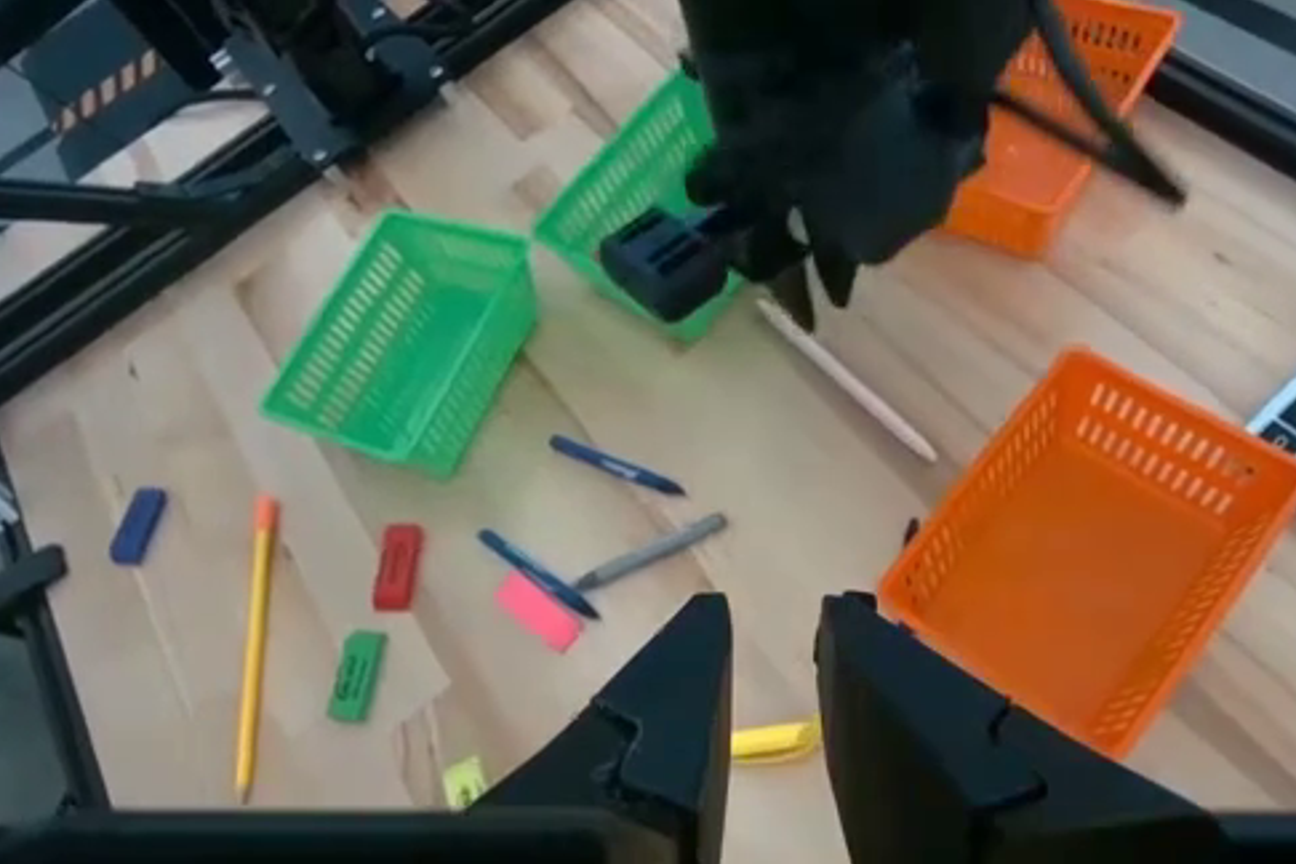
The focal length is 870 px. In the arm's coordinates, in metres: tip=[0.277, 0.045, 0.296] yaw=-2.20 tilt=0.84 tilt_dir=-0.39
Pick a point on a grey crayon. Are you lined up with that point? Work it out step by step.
Grey crayon: at (710, 526)
Going straight down, the gripper lands at: (910, 823)
Gap right in the picture: about -0.088 m
Gap up in the picture: about 0.148 m
Picture right, in the arm's axes = (cos(yaw), sin(yaw)) = (cos(-2.20), sin(-2.20)) = (-0.589, -0.808)
Picture up, in the arm's axes = (-sin(yaw), cos(yaw)) = (0.808, -0.589)
Move = gap right * picture right + gap up * picture up = -0.088 * (-0.589, -0.808) + 0.148 * (0.808, -0.589) = (0.171, -0.016) m
New position = tip + move = (0.277, 0.045) + (0.171, -0.016) = (0.448, 0.029) m
Length of the move = sqrt(0.171^2 + (-0.016)^2) = 0.172 m
Lined up (within 0.02 m)? 0.172 >= 0.02, so no
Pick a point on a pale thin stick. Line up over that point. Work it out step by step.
Pale thin stick: at (862, 396)
Going straight down, the gripper lands at: (910, 823)
Gap right in the picture: about -0.004 m
Gap up in the picture: about 0.218 m
Picture right, in the arm's axes = (cos(yaw), sin(yaw)) = (cos(-2.20), sin(-2.20)) = (-0.589, -0.808)
Picture up, in the arm's axes = (-sin(yaw), cos(yaw)) = (0.808, -0.589)
Move = gap right * picture right + gap up * picture up = -0.004 * (-0.589, -0.808) + 0.218 * (0.808, -0.589) = (0.179, -0.125) m
New position = tip + move = (0.277, 0.045) + (0.179, -0.125) = (0.456, -0.080) m
Length of the move = sqrt(0.179^2 + (-0.125)^2) = 0.218 m
Lined up already (within 0.02 m)? 0.218 >= 0.02, so no
